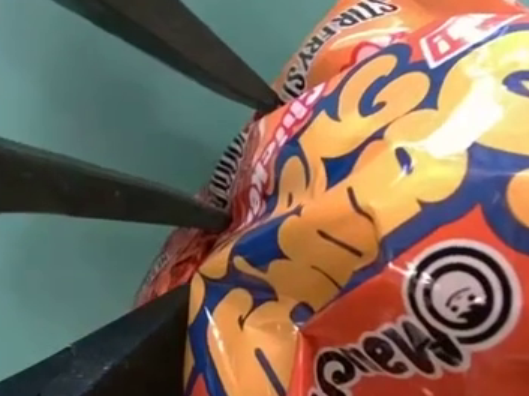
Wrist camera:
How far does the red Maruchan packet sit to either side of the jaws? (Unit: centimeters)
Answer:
right 1.2 cm
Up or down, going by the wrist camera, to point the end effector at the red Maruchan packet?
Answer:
up
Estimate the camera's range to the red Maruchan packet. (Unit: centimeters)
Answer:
5.9 cm
